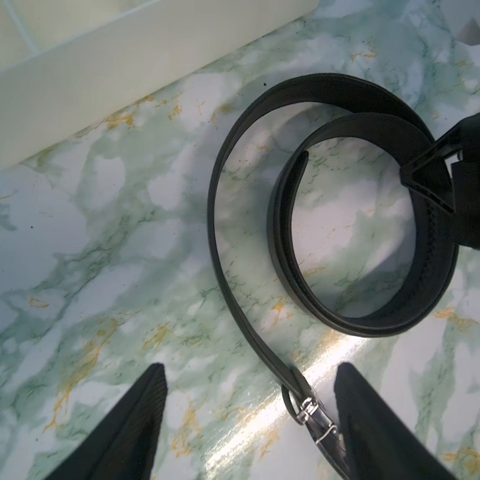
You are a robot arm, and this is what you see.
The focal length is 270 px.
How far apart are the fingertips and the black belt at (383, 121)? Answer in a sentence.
The black belt at (383, 121) sits 0.201 m from the gripper's fingertips.
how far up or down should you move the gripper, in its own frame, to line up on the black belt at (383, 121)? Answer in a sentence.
The gripper's vertical error to the black belt at (383, 121), expressed in its own frame, is 0.063 m up.
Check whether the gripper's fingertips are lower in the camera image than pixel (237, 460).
No.
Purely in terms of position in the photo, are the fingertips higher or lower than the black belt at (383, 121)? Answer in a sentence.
In the photo, the fingertips appear lower than the black belt at (383, 121).
